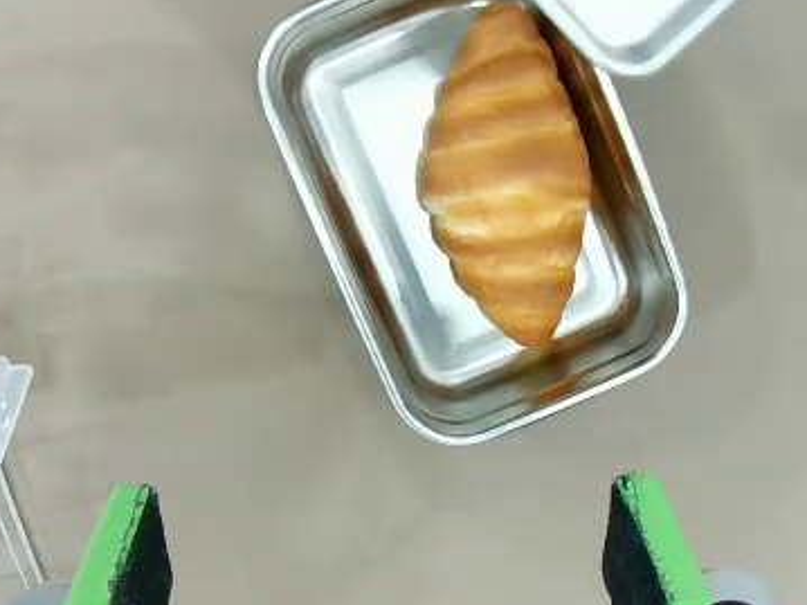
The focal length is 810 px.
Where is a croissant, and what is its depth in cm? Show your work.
Location: (502, 163)
Edges: (480, 306), (535, 26)
Apparent size = sqrt((535 - 480)**2 + (306 - 26)**2) = 285 px
Actual size ~ 12.1 cm
Depth = focal length * actual size / apparent size = 810 * 12.1 / 285 = 34.4 cm
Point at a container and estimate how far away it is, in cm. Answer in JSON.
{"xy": [351, 73], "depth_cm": 35.6}
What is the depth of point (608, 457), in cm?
37.8
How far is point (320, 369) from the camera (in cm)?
37.6
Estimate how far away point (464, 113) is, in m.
0.328
